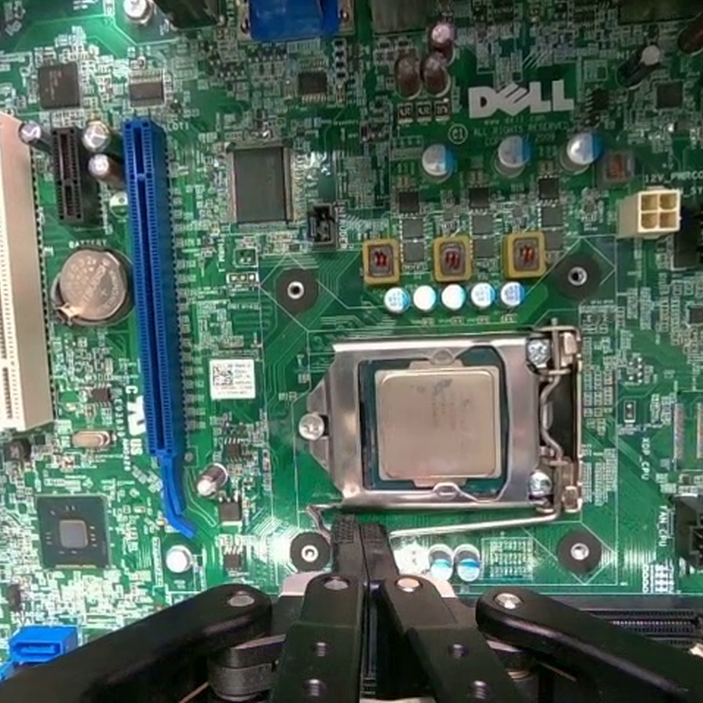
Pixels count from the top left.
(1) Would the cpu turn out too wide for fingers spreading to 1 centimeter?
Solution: Yep.
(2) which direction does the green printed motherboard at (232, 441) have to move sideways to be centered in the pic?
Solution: right
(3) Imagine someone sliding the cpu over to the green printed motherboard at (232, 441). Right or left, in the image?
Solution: left
